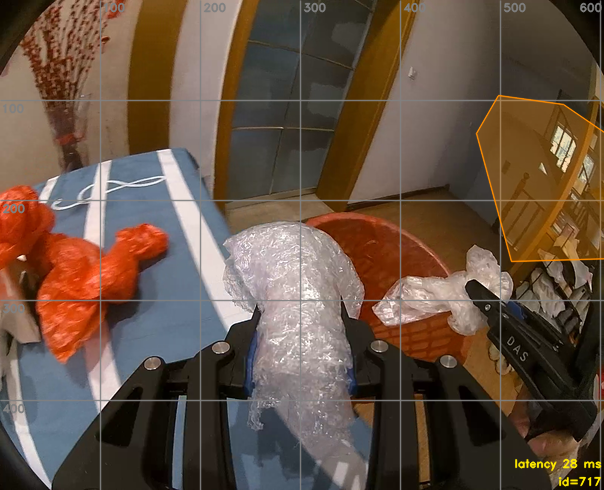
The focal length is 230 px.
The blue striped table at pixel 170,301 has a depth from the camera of 0.174 m.
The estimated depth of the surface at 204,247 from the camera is 0.229 m.
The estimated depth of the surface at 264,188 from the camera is 1.551 m.
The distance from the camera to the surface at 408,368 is 0.063 m.
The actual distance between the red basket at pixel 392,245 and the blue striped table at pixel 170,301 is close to 0.336 m.
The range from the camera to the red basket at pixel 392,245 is 0.373 m.
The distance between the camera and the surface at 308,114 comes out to 1.325 m.
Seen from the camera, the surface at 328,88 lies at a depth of 1.251 m.
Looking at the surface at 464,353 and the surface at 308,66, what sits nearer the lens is the surface at 464,353.
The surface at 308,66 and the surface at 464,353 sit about 1.465 m from each other.
